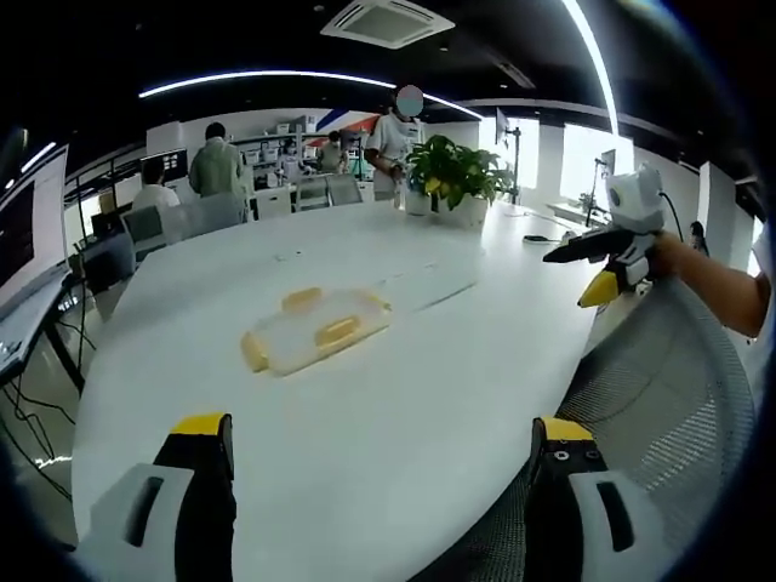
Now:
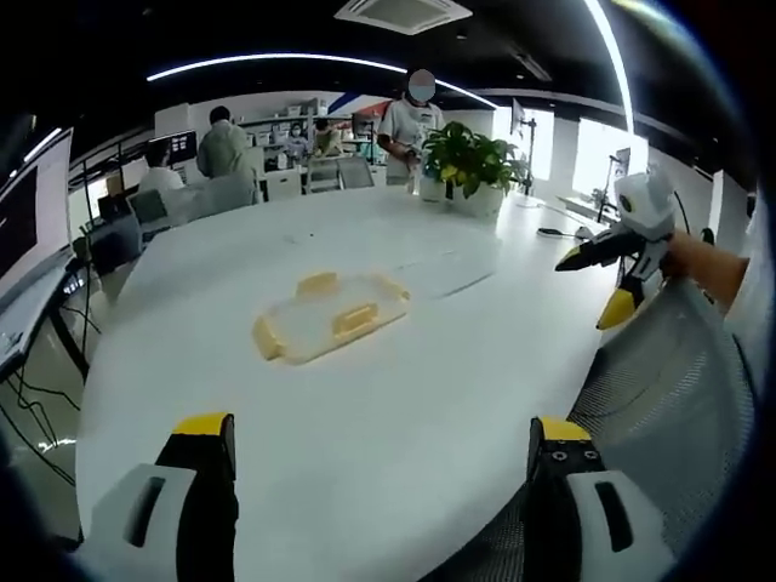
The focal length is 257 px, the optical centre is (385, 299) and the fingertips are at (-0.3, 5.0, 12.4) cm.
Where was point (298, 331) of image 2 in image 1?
[283, 344]
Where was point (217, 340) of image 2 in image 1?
[208, 353]
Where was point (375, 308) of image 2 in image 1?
[358, 320]
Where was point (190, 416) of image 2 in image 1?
[188, 416]
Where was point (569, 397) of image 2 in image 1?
[555, 402]
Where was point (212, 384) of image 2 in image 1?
[204, 395]
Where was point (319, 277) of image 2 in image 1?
[304, 291]
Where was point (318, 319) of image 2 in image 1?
[302, 332]
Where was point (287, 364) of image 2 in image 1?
[273, 376]
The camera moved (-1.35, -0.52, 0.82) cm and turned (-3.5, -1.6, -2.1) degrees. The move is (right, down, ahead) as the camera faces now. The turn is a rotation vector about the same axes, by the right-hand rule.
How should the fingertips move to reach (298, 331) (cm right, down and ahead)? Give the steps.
Same point in image 1: (283, 344)
Lens distortion: small
With the camera's turn undone = (283, 344) rotated by (3.5, 1.6, 2.1) degrees = (291, 324)
Parallax in x = 291 - 298 = -7 px, too small to triangulate
Estimated depth ≈ 28.0 cm
Right of the camera ≈ -9.8 cm
Down from the camera ≈ 3.7 cm
Offset = (right, down, depth) - fingertips = (-9.8, 3.7, 28.0) - (-0.3, 5.0, 12.4) = (-9.5, -1.3, 15.6) cm
Is that point where the fingertips would close? no
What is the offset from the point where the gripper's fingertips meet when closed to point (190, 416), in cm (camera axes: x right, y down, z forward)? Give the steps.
Same point in image 1: (188, 416)
Lens distortion: too large to triangulate
Estimated depth ≈ 17.5 cm
Right of the camera ≈ -18.7 cm
Down from the camera ≈ 11.3 cm
Offset = (right, down, depth) - fingertips = (-18.7, 11.3, 17.5) - (-0.3, 5.0, 12.4) = (-18.4, 6.3, 5.1) cm
Is that point where the fingertips would close? no
